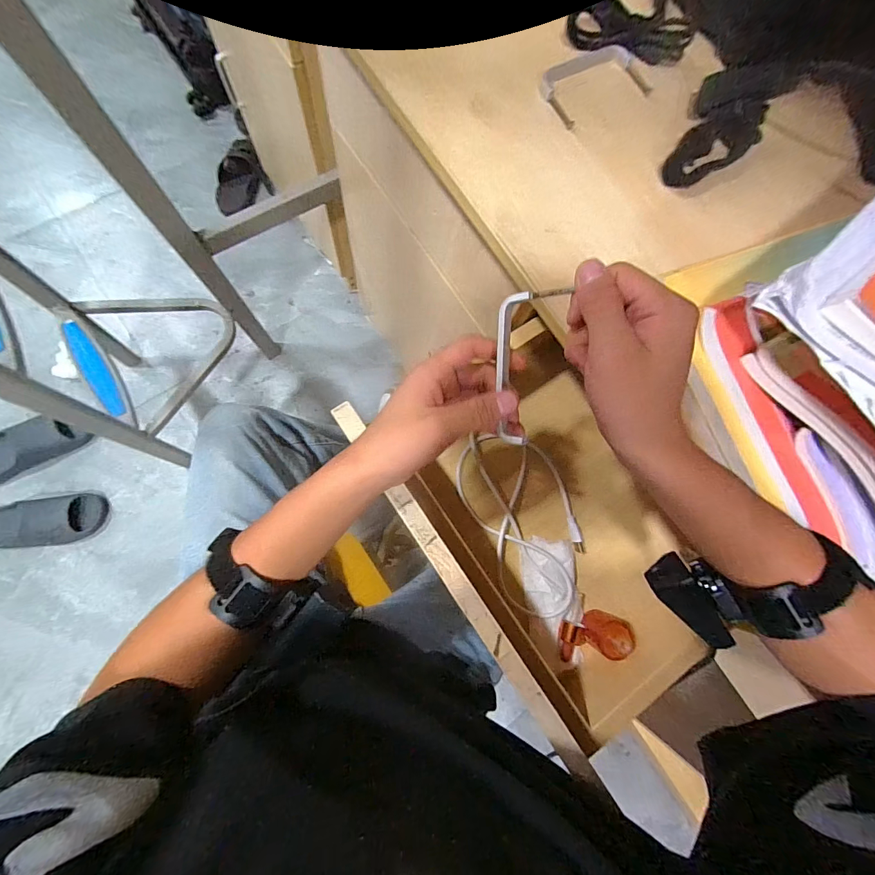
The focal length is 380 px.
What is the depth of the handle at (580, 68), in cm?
36.0
